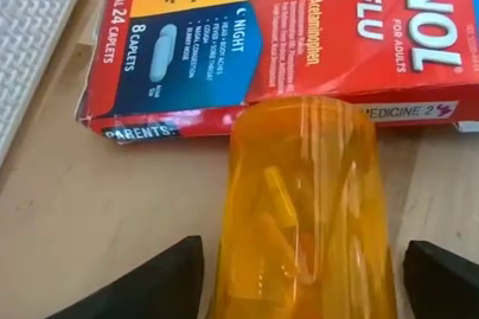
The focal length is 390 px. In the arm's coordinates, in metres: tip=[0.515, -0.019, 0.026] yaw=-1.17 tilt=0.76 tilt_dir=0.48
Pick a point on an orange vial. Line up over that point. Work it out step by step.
Orange vial: at (304, 225)
Where the gripper would land: (304, 253)
Gap right in the image ~ 0.000 m
Gap up in the image ~ -0.001 m
Image right, in the arm's axes = (cos(yaw), sin(yaw)) = (cos(-1.17), sin(-1.17)) = (0.390, -0.921)
Image up, in the arm's axes = (-sin(yaw), cos(yaw)) = (0.921, 0.390)
Move = gap right * image right + gap up * image up = 0.000 * (0.390, -0.921) + (-0.001) * (0.921, 0.390) = (-0.001, 0.000) m
Target = tip + move = (0.515, -0.019) + (-0.001, 0.000) = (0.514, -0.019) m
Length of the move = sqrt((-0.001)**2 + 0.000**2) = 0.001 m
Lined up to begin with (within 0.02 m)? 0.001 < 0.02, so yes
